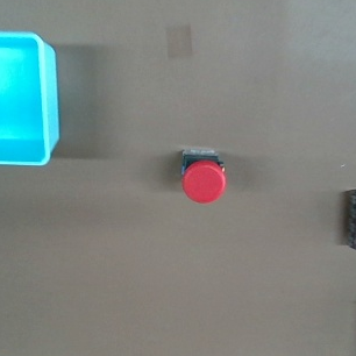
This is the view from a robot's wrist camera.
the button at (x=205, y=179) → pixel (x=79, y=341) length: 0.27m
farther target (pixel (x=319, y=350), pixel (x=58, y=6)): Pixel (x=319, y=350)
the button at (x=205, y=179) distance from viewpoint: 0.41m
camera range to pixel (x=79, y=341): 0.54m
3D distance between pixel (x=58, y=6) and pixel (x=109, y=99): 0.10m
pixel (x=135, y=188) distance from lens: 0.49m
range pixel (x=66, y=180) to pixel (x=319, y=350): 0.37m
